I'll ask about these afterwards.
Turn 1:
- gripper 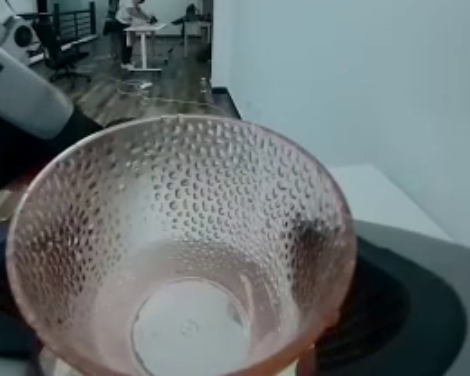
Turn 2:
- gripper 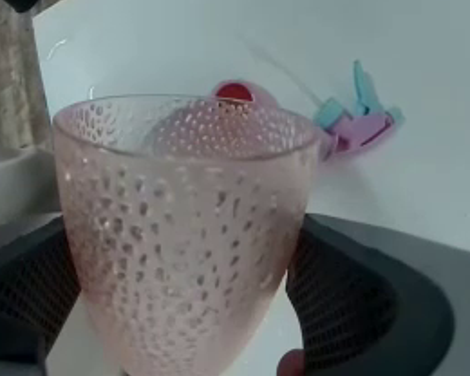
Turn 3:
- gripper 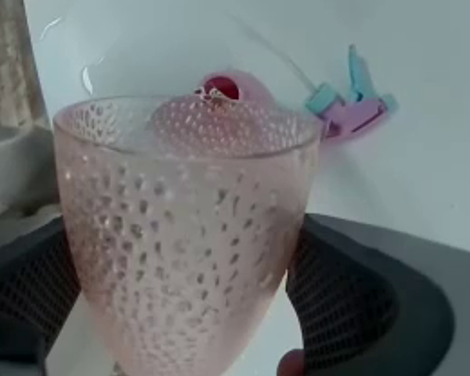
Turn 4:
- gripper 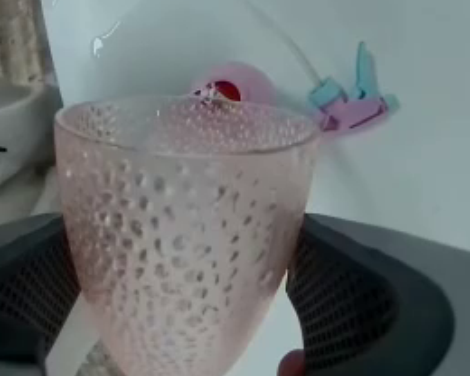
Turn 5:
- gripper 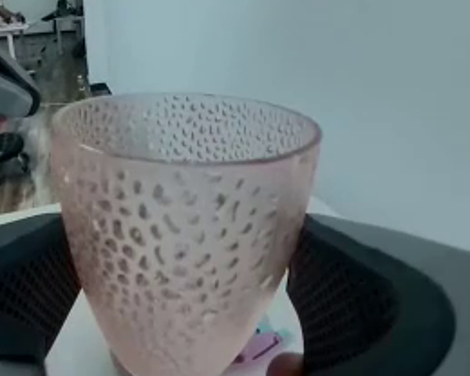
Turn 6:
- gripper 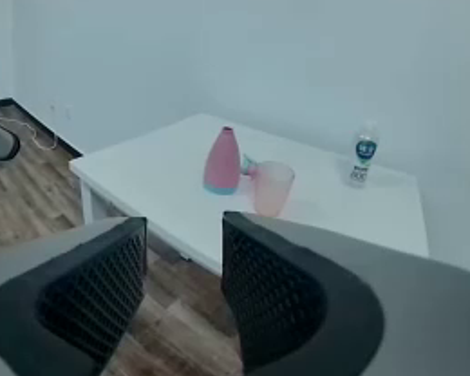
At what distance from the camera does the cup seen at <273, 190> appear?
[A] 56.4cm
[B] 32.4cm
A
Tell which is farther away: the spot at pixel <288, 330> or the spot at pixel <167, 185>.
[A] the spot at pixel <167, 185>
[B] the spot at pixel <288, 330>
A
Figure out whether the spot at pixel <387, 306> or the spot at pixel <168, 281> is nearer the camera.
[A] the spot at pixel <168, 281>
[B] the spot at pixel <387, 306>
B
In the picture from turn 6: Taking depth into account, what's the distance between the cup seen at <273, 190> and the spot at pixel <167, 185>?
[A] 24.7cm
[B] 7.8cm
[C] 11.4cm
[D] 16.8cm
A
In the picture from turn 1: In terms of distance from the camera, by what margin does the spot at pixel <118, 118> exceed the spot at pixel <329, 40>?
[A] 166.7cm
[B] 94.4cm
A
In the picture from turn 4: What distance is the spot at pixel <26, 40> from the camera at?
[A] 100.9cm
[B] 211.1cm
A
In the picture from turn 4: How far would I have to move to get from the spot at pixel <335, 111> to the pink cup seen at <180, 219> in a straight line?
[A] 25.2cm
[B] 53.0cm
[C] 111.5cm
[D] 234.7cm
A
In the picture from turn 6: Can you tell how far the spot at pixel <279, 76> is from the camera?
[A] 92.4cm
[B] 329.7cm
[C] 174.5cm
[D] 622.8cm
A
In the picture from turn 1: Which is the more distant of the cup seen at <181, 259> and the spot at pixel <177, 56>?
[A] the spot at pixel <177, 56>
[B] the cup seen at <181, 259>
A
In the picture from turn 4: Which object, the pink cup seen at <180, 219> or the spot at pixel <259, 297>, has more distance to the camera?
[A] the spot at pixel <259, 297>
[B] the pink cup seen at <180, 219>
A
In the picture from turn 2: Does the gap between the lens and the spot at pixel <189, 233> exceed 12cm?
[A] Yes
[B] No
B
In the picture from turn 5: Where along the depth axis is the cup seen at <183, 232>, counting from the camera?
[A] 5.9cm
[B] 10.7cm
A
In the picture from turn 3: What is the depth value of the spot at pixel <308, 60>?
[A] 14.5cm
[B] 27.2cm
B
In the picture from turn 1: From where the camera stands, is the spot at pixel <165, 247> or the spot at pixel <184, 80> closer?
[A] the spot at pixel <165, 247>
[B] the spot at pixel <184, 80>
A
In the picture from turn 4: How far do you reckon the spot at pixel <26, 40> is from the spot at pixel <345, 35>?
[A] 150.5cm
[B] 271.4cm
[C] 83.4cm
A
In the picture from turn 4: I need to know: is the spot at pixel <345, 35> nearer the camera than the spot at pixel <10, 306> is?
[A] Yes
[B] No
B
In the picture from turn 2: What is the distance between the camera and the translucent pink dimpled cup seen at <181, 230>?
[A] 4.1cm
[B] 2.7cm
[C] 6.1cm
C
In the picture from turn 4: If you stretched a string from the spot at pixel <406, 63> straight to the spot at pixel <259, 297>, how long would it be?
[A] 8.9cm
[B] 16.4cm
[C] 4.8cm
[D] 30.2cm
D
